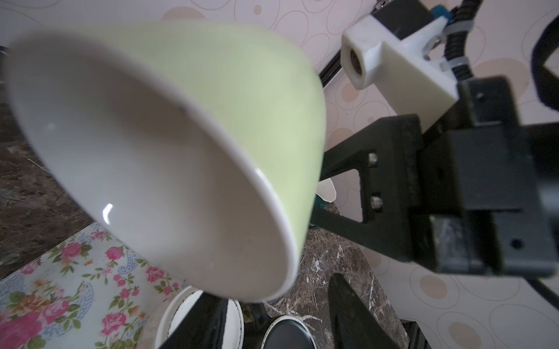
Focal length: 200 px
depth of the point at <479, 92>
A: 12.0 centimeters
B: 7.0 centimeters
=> B: 7.0 centimeters
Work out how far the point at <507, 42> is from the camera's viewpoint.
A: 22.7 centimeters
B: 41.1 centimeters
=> B: 41.1 centimeters
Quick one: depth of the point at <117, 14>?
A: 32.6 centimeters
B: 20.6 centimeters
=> A: 32.6 centimeters
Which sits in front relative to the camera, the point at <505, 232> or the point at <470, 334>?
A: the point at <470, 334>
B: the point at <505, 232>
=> B: the point at <505, 232>
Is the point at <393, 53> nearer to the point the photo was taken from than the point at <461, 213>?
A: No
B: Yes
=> A: No
